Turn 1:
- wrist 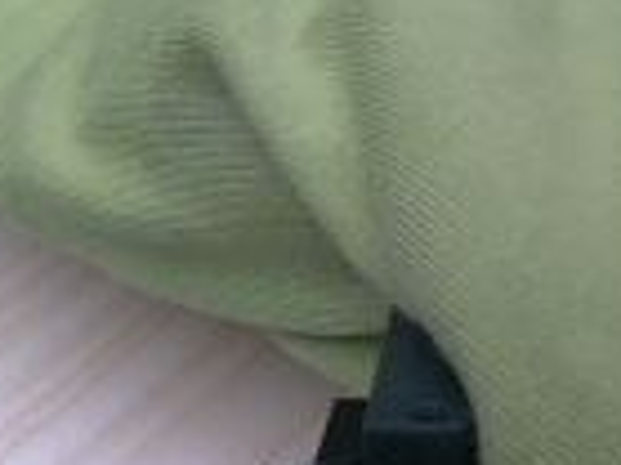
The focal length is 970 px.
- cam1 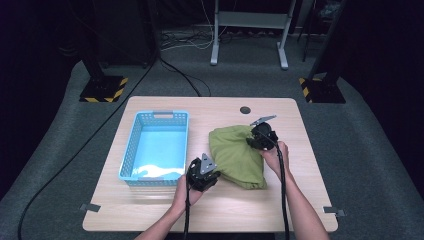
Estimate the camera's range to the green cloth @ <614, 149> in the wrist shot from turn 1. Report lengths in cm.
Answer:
9.3 centimeters
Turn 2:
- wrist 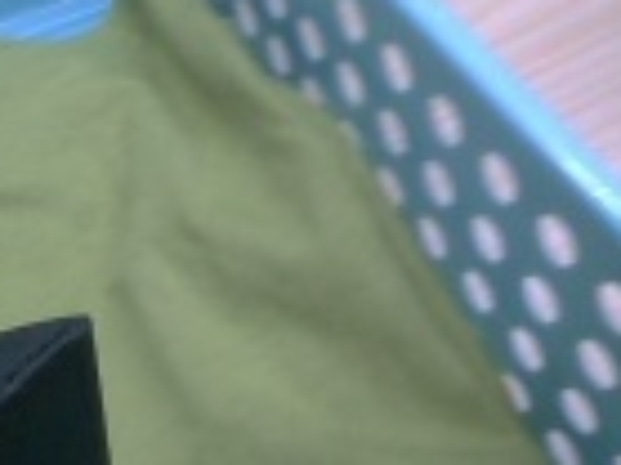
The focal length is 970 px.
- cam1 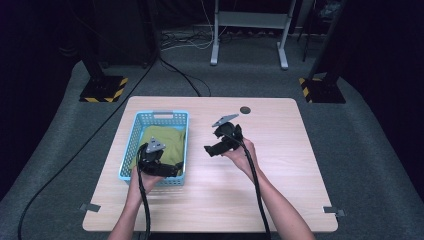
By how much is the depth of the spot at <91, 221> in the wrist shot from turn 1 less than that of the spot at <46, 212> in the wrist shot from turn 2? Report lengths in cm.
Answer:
9.7 centimeters
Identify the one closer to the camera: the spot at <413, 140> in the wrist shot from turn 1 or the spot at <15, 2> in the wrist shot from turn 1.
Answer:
the spot at <413, 140> in the wrist shot from turn 1
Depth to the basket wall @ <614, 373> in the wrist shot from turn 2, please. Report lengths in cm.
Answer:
14.6 centimeters
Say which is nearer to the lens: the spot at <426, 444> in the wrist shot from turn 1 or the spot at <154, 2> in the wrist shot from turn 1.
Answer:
the spot at <426, 444> in the wrist shot from turn 1
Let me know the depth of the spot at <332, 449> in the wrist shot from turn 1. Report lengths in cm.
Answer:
9.0 centimeters
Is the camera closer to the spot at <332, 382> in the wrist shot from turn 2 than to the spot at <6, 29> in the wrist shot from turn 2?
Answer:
yes
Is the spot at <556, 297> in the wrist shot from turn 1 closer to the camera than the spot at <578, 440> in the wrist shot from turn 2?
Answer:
yes
